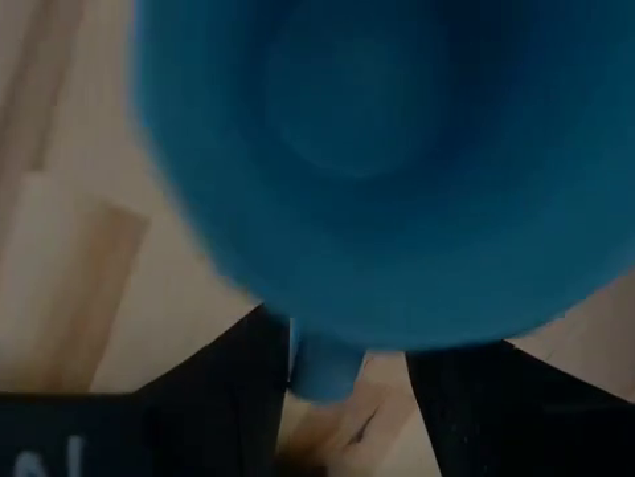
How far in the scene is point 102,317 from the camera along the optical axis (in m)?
0.173

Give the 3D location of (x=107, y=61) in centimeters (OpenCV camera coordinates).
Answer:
(-7.0, -5.9, 14.3)

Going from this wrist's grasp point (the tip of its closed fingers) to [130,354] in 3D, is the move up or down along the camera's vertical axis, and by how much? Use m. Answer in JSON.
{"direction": "down", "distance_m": 0.029}

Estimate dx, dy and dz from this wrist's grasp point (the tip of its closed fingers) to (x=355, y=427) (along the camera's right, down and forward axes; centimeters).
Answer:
(0.8, 6.7, 8.8)

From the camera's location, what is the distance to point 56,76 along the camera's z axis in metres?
0.143

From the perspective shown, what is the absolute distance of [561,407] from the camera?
5.5cm

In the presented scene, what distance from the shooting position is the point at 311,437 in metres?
0.197

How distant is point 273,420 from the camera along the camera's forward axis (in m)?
0.084

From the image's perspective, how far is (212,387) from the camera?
61mm

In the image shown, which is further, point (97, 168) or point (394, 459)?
point (394, 459)

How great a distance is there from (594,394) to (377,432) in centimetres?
15.6

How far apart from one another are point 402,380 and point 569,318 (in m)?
0.078

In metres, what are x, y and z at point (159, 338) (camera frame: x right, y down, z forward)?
(-0.066, 0.042, 0.178)

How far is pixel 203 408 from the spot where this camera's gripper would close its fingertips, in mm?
59

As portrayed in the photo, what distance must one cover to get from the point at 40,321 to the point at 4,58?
9.9 centimetres

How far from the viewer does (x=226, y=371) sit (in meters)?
0.066

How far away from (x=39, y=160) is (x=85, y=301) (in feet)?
0.185

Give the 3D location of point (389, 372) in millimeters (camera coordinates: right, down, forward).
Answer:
(32, 60, 190)

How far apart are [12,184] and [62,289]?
43 millimetres

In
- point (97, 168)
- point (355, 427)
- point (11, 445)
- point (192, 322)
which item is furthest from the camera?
point (355, 427)

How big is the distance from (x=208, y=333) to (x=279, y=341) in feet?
0.337

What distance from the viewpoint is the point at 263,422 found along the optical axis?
75mm

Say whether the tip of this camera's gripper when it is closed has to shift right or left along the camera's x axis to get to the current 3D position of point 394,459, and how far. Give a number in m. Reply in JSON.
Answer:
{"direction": "right", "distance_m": 0.028}

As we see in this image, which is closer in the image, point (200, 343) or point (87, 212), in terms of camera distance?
point (87, 212)

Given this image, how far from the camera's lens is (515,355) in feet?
0.236

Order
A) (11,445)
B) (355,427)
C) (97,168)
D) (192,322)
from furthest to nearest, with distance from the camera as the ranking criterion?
(355,427) → (192,322) → (97,168) → (11,445)

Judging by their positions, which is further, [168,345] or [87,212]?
[168,345]
